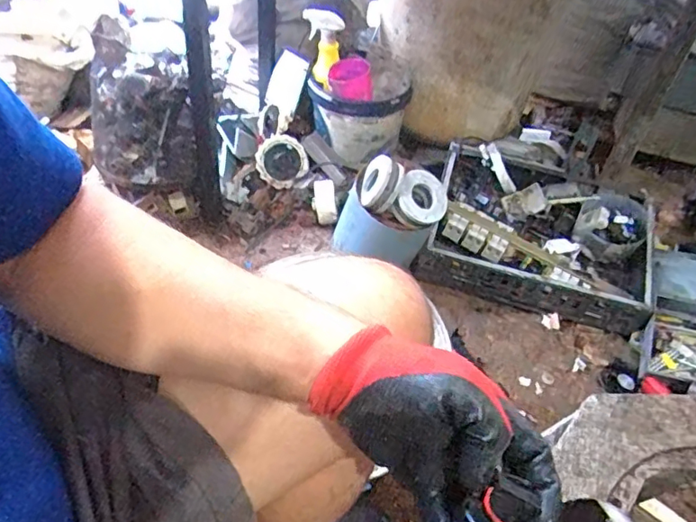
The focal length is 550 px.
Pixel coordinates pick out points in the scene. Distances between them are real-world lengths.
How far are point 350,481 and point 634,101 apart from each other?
1.41 metres

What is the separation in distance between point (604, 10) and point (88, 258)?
1.50m

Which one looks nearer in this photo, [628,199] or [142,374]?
[142,374]

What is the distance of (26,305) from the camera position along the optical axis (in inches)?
13.61

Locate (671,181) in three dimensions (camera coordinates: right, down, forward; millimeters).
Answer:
(783, -193, 1329)

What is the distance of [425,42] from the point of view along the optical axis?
1.12 metres

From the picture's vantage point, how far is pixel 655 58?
1.30 m

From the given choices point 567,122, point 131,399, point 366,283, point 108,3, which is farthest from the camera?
point 108,3

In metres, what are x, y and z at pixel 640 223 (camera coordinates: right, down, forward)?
(0.584, -0.075, 1.095)

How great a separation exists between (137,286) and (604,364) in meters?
0.90

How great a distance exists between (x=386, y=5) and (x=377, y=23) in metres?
0.06

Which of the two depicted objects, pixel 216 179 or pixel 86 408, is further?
pixel 216 179

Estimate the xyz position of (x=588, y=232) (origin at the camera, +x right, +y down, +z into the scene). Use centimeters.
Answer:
(47.9, -5.7, 109.4)

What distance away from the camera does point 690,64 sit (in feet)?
4.05

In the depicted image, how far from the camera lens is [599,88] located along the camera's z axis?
157.0 centimetres

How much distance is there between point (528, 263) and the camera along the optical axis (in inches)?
41.42

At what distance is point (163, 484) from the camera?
0.34 metres

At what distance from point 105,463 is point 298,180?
0.86 m

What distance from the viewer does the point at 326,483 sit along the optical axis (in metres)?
0.46

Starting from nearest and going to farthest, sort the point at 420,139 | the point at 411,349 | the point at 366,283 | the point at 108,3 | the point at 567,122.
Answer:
the point at 411,349 < the point at 366,283 < the point at 420,139 < the point at 567,122 < the point at 108,3

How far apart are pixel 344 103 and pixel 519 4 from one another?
1.226 feet

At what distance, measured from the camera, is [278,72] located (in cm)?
120.0

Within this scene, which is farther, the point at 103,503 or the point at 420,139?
the point at 420,139
